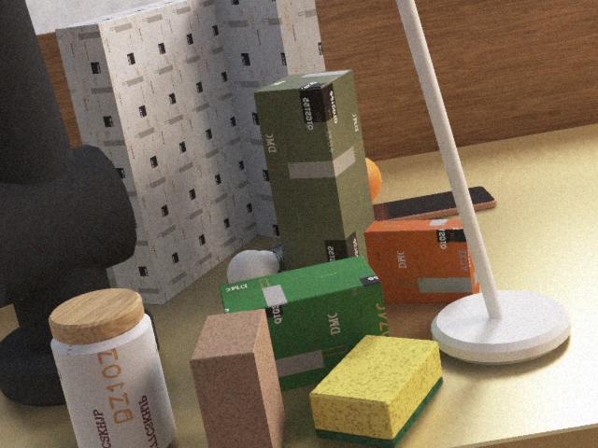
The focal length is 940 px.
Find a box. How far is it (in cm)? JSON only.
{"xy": [163, 136], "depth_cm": 95.0}
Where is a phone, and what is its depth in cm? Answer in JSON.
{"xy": [431, 206], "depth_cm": 108.1}
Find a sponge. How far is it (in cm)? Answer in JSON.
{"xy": [377, 391], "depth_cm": 63.5}
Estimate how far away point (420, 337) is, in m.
0.782
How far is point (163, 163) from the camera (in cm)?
94.9
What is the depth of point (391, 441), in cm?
62.8
